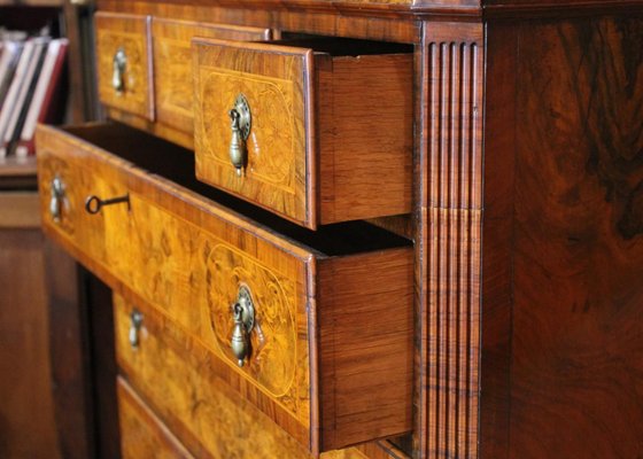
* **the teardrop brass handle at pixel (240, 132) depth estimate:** 1.51 meters
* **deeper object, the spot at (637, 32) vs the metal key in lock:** The metal key in lock
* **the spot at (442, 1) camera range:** 1.35 meters
